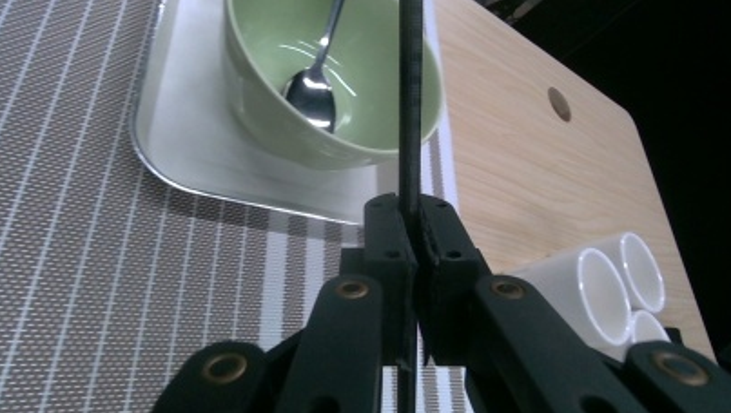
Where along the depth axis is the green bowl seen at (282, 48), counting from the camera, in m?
0.235 m
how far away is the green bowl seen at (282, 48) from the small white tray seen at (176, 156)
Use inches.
3.7 in
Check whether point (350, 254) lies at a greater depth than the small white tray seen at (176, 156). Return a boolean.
false
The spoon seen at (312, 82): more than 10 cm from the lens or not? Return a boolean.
true
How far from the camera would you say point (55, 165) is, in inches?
6.4 in
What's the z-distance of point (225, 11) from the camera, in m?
0.156 m
